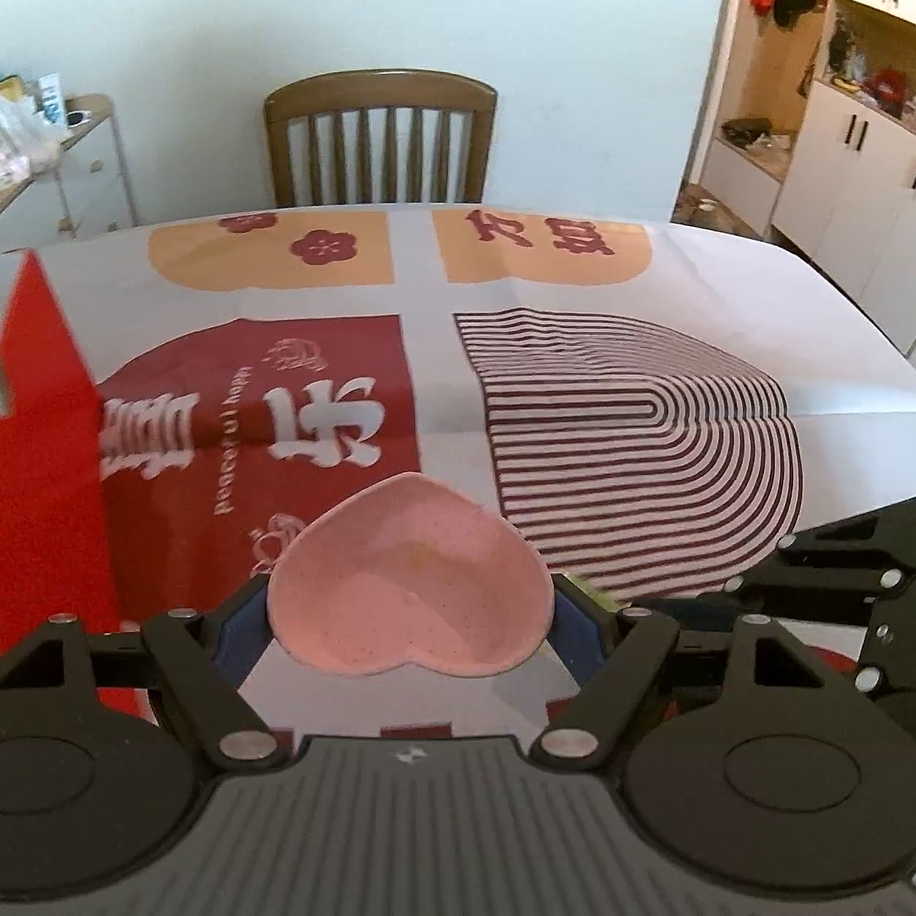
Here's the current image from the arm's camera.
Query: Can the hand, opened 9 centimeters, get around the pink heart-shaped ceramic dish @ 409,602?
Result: yes
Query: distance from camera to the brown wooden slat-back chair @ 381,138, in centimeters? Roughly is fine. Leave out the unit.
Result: 97
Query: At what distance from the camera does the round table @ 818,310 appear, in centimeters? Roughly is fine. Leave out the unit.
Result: 41
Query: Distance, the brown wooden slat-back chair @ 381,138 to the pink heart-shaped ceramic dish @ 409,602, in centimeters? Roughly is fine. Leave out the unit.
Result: 106
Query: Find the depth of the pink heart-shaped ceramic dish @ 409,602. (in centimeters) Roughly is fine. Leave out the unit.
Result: 14
